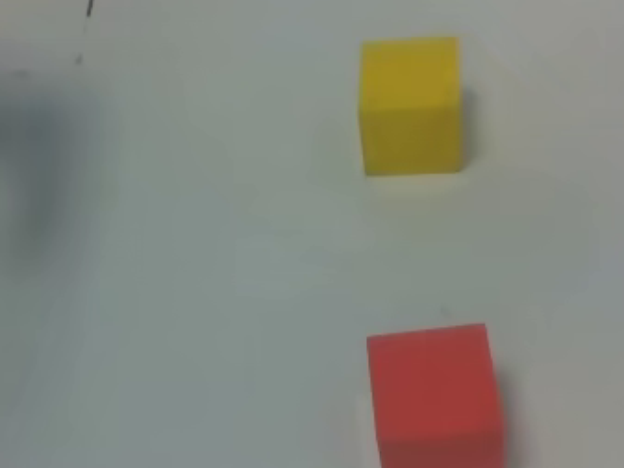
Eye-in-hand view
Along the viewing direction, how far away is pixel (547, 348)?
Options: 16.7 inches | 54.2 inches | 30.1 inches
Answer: 16.7 inches
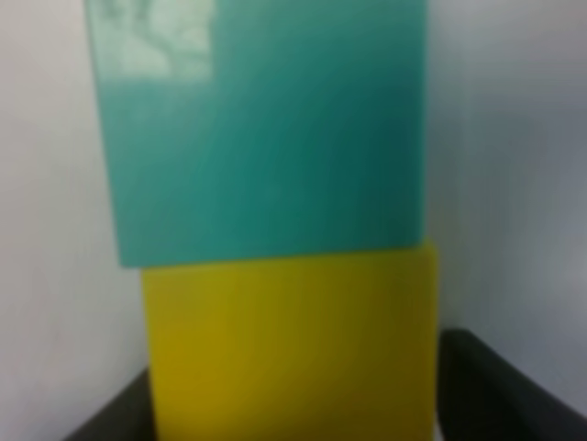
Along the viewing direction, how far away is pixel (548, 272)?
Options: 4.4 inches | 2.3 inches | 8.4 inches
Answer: 4.4 inches
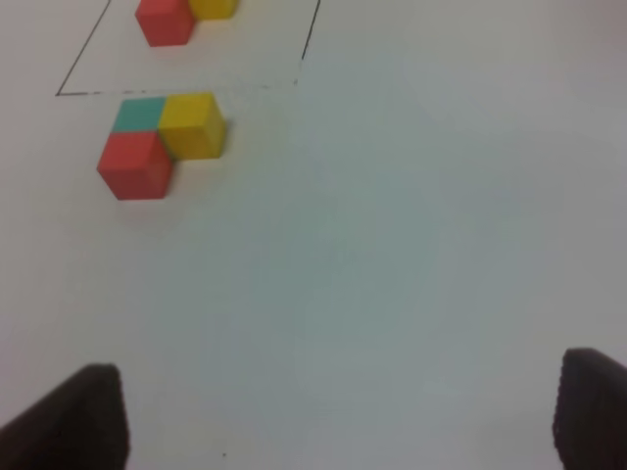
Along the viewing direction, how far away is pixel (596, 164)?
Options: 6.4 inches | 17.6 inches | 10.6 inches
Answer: 17.6 inches
